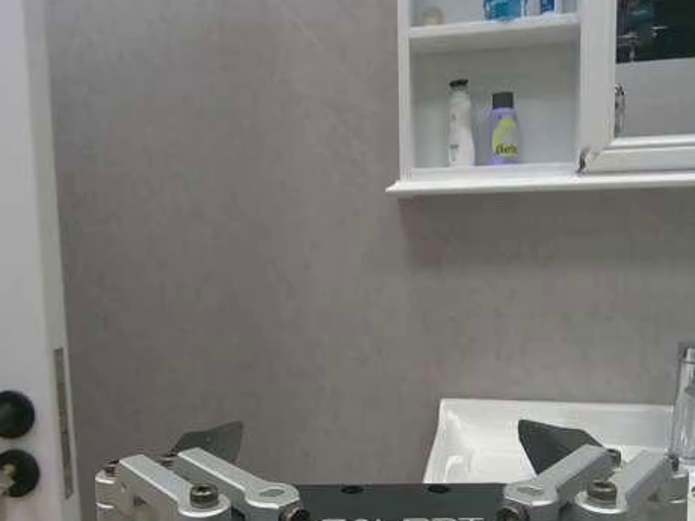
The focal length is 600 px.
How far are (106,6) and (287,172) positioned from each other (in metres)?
0.496

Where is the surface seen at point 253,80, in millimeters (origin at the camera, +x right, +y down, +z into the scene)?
(-175, -333, 1124)

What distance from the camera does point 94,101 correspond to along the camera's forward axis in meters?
1.210

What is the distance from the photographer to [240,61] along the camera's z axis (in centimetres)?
112.8

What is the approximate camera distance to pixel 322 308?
43.59 inches

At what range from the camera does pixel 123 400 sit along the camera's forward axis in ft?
4.011

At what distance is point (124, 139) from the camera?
119.7cm

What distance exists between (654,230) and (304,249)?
59.9 cm

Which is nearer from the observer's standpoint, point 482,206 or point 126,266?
point 482,206

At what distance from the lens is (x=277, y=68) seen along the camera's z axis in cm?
111.0

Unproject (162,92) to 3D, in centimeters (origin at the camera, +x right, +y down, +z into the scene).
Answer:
(-35.8, -32.4, 117.2)

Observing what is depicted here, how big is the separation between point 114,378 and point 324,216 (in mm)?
563

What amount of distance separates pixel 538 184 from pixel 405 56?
0.292m

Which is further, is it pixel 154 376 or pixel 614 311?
pixel 154 376

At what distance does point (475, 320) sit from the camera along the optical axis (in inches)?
40.97

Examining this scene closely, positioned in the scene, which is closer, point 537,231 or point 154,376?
point 537,231

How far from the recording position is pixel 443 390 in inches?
41.87

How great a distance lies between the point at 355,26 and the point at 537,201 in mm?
438

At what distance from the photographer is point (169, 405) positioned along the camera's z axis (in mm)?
1198

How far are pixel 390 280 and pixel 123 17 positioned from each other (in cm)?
72.8

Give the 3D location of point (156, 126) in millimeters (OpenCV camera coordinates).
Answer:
(-373, -262, 1179)
